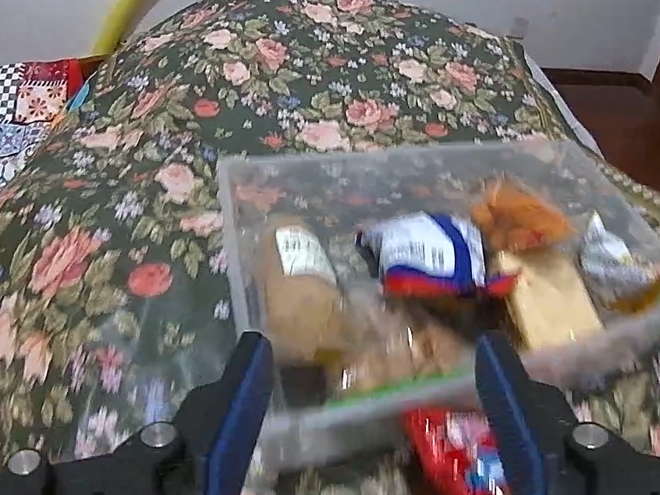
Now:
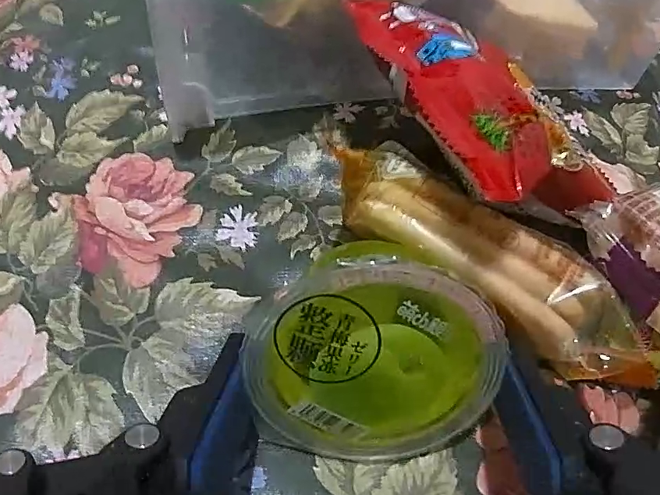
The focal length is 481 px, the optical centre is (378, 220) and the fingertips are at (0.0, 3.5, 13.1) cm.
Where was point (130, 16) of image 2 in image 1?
[202, 333]
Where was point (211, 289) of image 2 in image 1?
out of view
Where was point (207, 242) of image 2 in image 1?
out of view
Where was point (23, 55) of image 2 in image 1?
[111, 373]
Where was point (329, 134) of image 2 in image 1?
[391, 475]
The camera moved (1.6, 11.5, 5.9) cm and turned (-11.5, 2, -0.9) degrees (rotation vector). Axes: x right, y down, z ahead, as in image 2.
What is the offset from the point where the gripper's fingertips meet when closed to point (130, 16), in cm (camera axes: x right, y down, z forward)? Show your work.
In image 1: (202, 333)
Lens distortion: too large to triangulate
Depth: about 20.8 cm
Right of the camera: about -12.8 cm
Down from the camera: about -10.5 cm
From the fingertips = (right, down, depth) - fingertips = (-12.8, -10.5, 20.8) - (0.0, 3.5, 13.1) = (-12.8, -14.0, 7.7) cm
Between the fingers? no
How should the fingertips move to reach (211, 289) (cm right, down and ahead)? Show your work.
In image 1: out of view, so can't triangulate
Depth: about 13.7 cm
Right of the camera: about -5.0 cm
Down from the camera: about 2.1 cm
From the fingertips = (right, down, depth) - fingertips = (-5.0, 2.1, 13.7) - (0.0, 3.5, 13.1) = (-5.0, -1.4, 0.6) cm
Between the fingers? maybe
